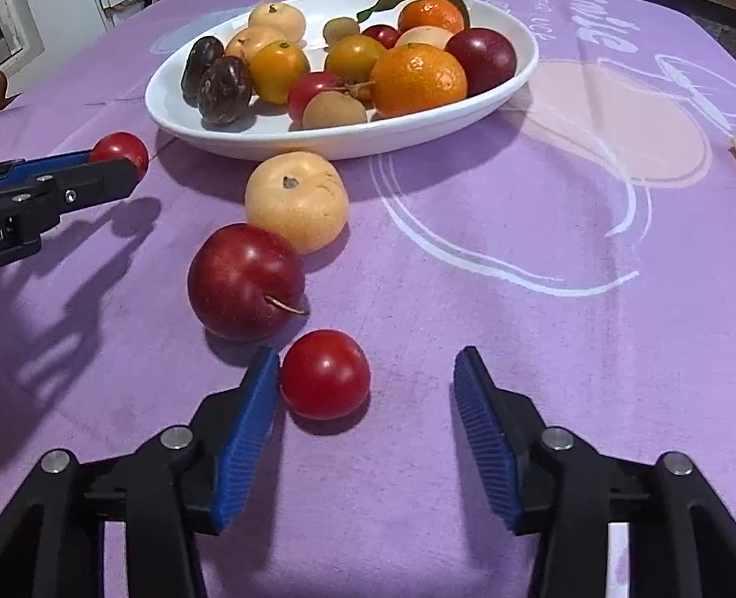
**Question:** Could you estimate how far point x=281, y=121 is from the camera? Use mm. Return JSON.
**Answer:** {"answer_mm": 224}

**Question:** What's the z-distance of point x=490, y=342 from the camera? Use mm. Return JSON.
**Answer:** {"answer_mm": 143}

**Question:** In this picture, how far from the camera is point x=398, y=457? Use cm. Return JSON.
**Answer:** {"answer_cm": 12.4}

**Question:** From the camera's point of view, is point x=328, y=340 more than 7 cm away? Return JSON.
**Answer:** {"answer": true}

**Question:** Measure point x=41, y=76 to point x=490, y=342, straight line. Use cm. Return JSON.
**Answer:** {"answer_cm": 154.7}

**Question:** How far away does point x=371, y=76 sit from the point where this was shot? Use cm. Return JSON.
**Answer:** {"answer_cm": 18.8}

